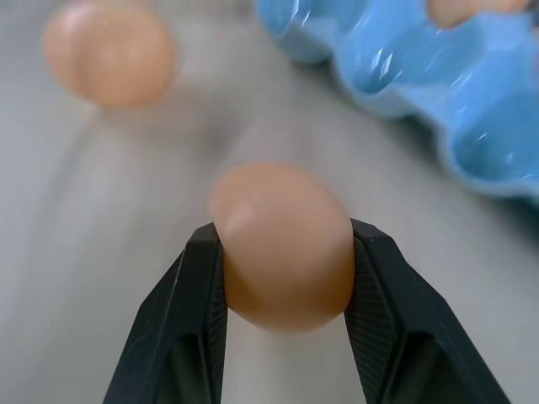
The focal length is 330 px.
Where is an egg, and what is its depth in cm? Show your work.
Pixel: (285, 231)
Edge pixels: (270, 162), (302, 332)
Size in the image = sqrt((302 - 270)**2 + (332 - 162)**2) = 173 px
Real size ~ 4.3 cm
Distance = focal length * real size / size in the image = 330 * 4.3 / 173 = 8.2 cm
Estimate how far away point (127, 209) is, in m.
0.125
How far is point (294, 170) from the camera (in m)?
0.087
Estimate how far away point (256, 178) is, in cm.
8.4
